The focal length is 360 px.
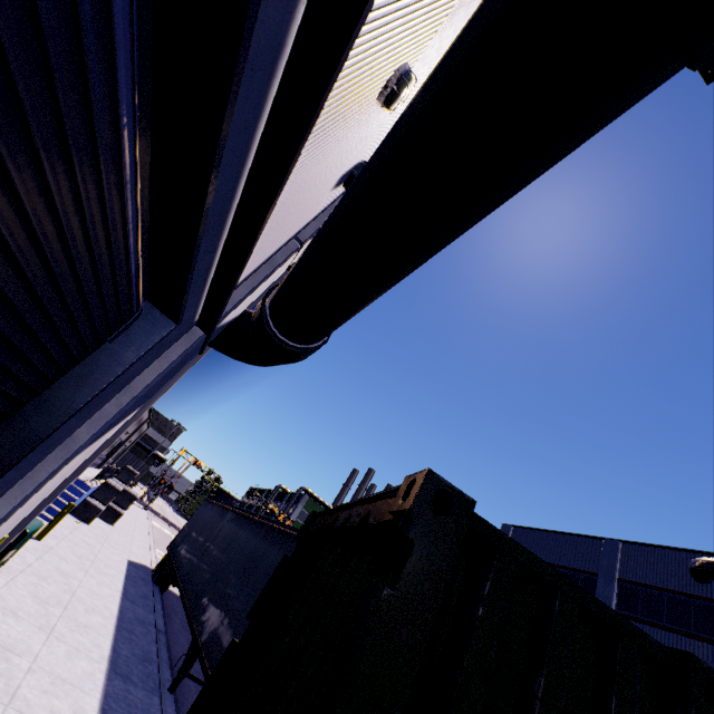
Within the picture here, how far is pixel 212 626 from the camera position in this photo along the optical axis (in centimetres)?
768

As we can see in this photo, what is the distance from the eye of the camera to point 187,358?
18.6 ft

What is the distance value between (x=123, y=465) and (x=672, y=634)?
2242 inches

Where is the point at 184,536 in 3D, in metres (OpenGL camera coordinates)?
(-7.95, -8.26, -16.47)

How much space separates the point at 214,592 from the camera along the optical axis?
891cm

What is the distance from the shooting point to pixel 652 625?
18.8 metres

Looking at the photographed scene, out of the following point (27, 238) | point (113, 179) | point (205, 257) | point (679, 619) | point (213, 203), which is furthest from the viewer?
point (679, 619)

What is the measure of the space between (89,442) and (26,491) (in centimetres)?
73

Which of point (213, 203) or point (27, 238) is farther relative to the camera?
point (213, 203)

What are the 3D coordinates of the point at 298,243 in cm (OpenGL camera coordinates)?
(-110, 213, -672)

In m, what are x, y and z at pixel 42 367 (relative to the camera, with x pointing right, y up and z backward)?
(-2.69, -0.09, -3.06)

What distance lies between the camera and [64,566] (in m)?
10.2

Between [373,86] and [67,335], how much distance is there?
3635mm

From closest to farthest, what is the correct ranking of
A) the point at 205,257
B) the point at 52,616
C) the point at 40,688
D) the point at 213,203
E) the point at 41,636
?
the point at 213,203 → the point at 205,257 → the point at 40,688 → the point at 41,636 → the point at 52,616

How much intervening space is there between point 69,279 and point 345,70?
2.48 metres

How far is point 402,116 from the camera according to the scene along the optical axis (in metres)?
2.60

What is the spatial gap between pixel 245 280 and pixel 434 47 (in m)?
4.08

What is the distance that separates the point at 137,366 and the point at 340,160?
12.4 feet

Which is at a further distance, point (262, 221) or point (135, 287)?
point (135, 287)

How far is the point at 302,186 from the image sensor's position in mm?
4297

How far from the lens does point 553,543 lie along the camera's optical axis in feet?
84.2

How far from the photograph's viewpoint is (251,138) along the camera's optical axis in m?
2.29

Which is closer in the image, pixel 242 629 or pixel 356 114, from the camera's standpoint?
pixel 356 114
